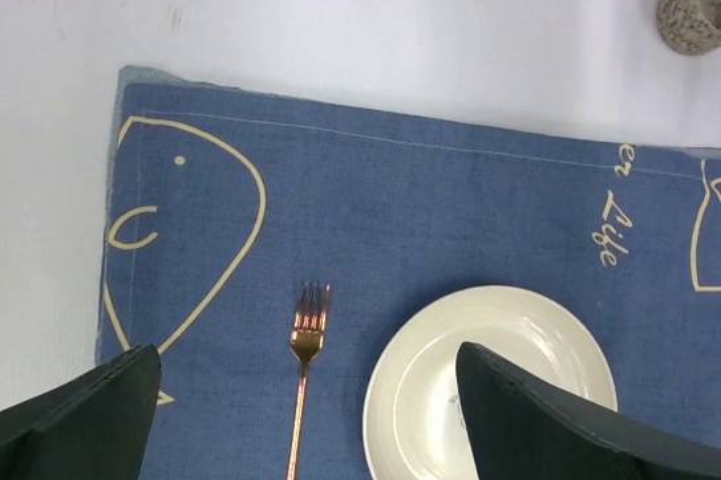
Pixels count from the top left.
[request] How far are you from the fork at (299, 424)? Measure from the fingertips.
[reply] 24 centimetres
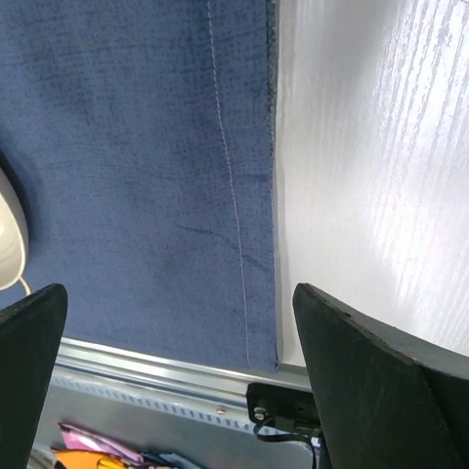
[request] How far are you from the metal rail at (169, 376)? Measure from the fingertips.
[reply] 28 centimetres
